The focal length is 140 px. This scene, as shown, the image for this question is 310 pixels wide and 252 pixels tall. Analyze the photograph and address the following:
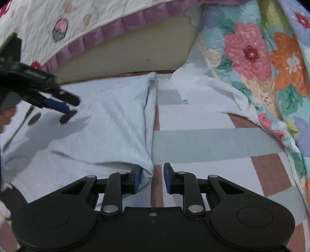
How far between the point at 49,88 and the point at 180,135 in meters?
0.219

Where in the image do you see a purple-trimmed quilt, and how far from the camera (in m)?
[93, 39], 0.318 m

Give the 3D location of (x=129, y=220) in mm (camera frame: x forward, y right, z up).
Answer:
(51, -9, -36)

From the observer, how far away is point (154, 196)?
0.530 feet

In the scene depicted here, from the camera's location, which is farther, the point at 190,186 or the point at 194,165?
the point at 194,165

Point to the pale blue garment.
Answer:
(108,124)

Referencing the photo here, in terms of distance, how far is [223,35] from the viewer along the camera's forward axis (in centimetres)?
27.0

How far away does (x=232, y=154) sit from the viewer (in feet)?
0.633

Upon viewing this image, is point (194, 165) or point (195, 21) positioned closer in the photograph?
point (194, 165)

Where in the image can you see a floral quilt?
[271,64]

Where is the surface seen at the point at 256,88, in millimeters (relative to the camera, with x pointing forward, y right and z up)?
(288, 273, 116)

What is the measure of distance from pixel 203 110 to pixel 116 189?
0.242m

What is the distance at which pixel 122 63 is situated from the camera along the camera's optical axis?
1.285ft

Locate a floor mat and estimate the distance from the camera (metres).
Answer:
(203, 143), 0.212 metres

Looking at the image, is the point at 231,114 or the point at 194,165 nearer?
the point at 194,165

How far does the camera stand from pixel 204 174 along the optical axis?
0.580 ft

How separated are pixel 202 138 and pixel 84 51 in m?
0.397

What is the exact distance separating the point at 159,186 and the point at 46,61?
1.692ft

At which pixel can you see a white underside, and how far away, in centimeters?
(209,93), 30.8 centimeters

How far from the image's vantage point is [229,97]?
0.291 meters

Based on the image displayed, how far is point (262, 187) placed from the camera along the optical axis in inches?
5.82

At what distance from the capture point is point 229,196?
0.061 m
